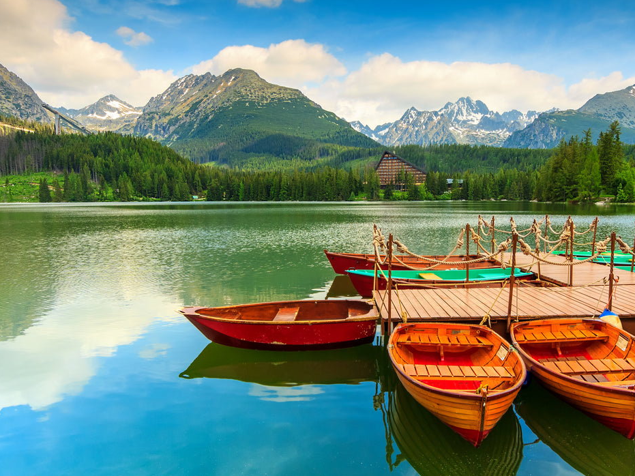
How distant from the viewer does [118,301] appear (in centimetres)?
2229

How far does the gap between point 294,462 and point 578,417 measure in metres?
6.69

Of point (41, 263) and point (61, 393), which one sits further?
point (41, 263)

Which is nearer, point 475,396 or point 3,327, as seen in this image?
point 475,396

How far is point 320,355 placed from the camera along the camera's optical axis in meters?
14.0

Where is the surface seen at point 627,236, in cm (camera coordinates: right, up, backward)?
(3254, 22, -4115)

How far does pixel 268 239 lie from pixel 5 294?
25.9 metres

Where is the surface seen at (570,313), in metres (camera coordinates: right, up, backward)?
(8.15, -2.42, -12.68)

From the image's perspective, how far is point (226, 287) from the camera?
2487 cm

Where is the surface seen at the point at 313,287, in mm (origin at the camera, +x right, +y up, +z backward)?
(-133, -2941, -24861)

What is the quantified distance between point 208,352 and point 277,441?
665 centimetres

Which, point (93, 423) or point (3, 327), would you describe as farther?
point (3, 327)

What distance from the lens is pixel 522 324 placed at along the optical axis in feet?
37.4

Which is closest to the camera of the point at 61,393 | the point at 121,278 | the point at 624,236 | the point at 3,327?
the point at 61,393

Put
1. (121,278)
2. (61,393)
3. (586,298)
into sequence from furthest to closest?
(121,278), (586,298), (61,393)

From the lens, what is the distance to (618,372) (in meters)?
9.01

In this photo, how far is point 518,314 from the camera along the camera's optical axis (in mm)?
12854

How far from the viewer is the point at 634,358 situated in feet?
30.8

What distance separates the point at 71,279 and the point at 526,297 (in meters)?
26.0

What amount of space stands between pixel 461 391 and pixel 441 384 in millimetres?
1011

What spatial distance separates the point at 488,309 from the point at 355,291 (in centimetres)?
1124

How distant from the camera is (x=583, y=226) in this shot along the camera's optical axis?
178 feet

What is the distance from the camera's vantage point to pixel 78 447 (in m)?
9.39
